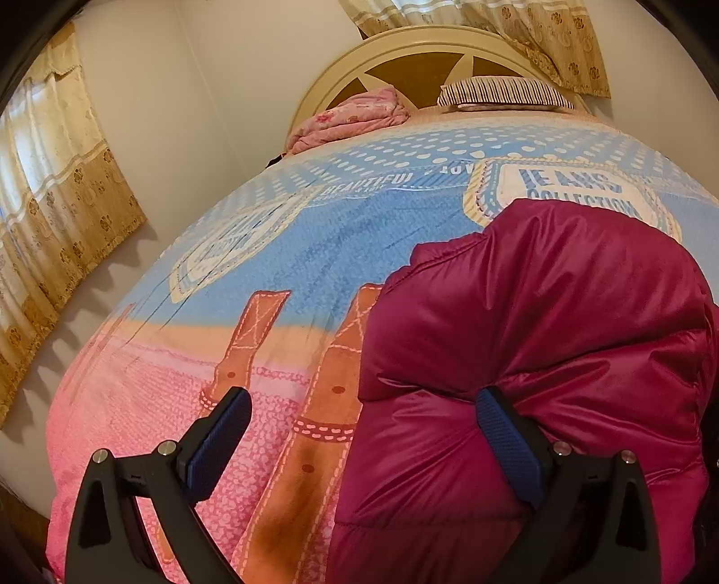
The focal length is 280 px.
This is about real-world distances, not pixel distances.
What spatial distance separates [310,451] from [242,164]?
2.228 meters

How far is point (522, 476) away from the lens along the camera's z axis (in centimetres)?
6.1

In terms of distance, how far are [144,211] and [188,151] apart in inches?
20.99

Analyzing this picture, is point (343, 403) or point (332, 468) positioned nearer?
point (332, 468)

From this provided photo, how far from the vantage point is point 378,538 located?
7.3 centimetres

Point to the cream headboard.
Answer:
(404,54)

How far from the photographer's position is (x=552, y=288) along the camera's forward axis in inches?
3.11

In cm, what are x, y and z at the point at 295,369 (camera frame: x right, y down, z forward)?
(-4.9, 4.4, 19.6)

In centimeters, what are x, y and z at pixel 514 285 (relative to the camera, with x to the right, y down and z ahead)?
(5.4, -0.8, 8.7)

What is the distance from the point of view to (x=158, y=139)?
1120 mm

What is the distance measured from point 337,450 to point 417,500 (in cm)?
7.4

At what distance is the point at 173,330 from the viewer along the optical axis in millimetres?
300

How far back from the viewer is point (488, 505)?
0.217 ft

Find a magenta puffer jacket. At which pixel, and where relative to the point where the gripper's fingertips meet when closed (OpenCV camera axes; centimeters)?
[539, 337], offset (6.4, -2.4, -4.6)

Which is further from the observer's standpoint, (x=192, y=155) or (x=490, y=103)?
(x=192, y=155)

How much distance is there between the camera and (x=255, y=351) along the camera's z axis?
8.74 inches

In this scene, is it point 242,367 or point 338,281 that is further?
point 338,281

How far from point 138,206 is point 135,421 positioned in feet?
4.898

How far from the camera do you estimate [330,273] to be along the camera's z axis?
27.0cm
